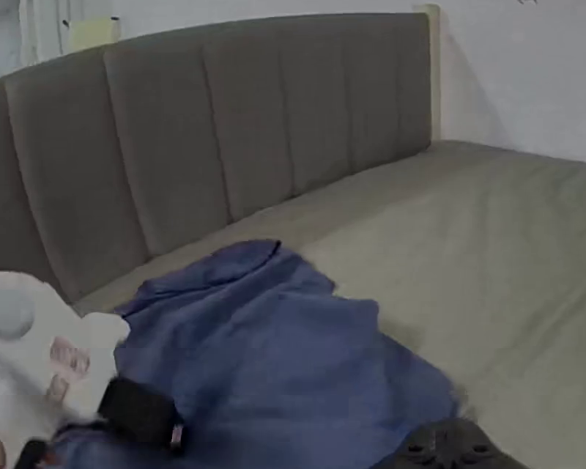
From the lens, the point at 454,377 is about 34.2 cm away.
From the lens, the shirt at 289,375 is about 37.8 cm away.
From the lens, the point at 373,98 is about 90.7 cm away.
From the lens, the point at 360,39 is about 84.5 cm away.
